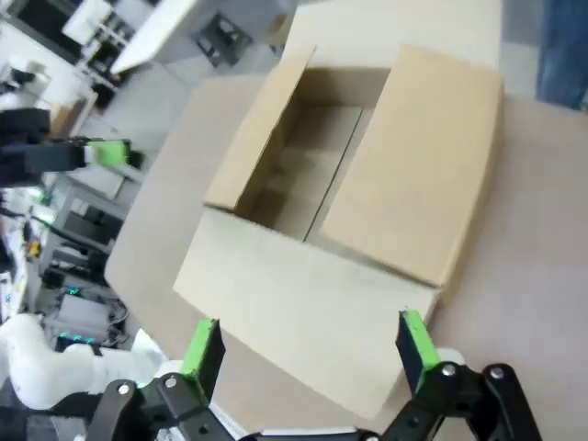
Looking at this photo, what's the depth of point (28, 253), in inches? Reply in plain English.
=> The depth of point (28, 253) is 65.4 inches.
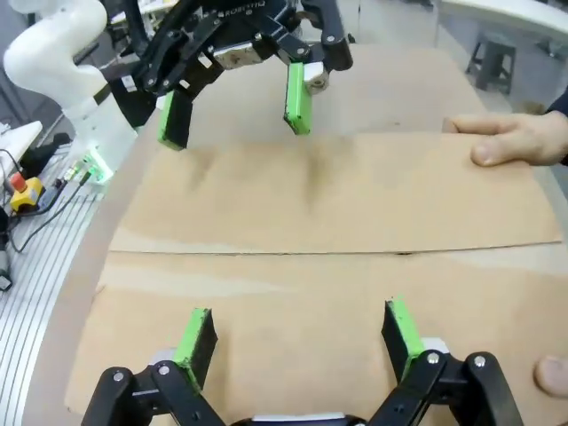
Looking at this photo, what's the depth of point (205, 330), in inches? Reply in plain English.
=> The depth of point (205, 330) is 5.5 inches.
